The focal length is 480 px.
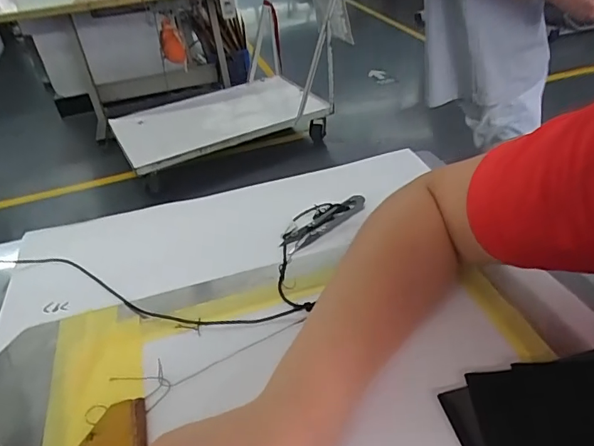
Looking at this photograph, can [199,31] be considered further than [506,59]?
Yes

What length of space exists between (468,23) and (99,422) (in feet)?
2.811

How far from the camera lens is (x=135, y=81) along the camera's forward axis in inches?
105.53

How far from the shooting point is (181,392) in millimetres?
326

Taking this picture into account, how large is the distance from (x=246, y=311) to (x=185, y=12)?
7.467ft

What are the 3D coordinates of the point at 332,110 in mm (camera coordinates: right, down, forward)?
(167, -522, 2202)

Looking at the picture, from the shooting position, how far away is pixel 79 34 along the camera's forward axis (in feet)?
7.356

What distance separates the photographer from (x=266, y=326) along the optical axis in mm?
367

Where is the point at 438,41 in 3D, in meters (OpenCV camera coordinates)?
(0.275, -0.352, 0.914)

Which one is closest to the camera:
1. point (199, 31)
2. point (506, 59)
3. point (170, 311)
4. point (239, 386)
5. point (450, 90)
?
point (239, 386)

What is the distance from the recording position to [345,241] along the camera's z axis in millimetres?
442

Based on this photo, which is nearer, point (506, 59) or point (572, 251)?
point (572, 251)

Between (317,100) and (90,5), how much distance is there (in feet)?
3.453

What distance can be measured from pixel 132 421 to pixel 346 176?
35.4 cm

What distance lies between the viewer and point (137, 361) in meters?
0.350

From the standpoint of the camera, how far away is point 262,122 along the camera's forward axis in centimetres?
254.0

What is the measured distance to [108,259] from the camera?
1.675 ft

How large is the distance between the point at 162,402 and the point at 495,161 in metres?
0.275

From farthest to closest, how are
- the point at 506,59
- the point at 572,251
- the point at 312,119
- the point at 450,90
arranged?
the point at 312,119
the point at 450,90
the point at 506,59
the point at 572,251

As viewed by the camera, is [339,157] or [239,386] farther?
[339,157]

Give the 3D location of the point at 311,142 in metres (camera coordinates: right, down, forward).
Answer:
(0.072, -0.389, 2.316)

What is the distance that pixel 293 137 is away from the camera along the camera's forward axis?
2.226 metres

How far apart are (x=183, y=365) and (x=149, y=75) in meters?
2.587
